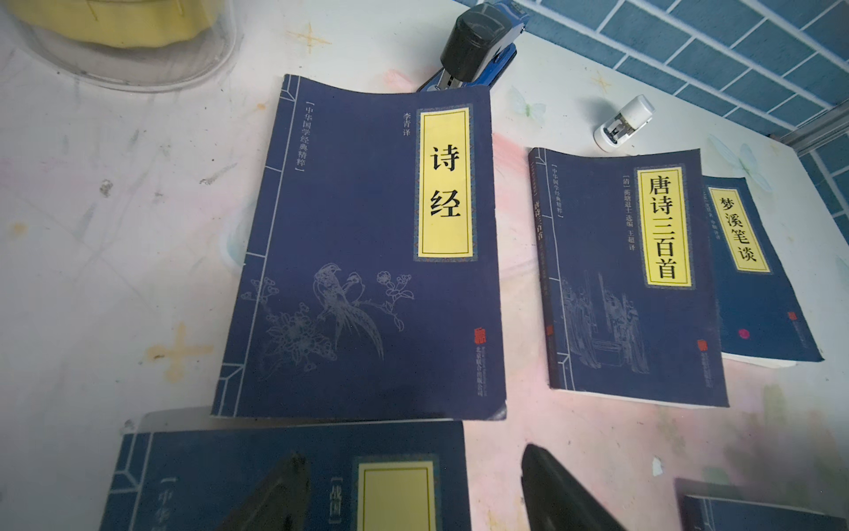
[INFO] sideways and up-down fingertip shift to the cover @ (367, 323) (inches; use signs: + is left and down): (0.9, -0.2)
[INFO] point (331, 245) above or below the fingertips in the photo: above
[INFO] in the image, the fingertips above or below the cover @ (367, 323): below
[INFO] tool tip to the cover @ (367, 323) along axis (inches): 2.4
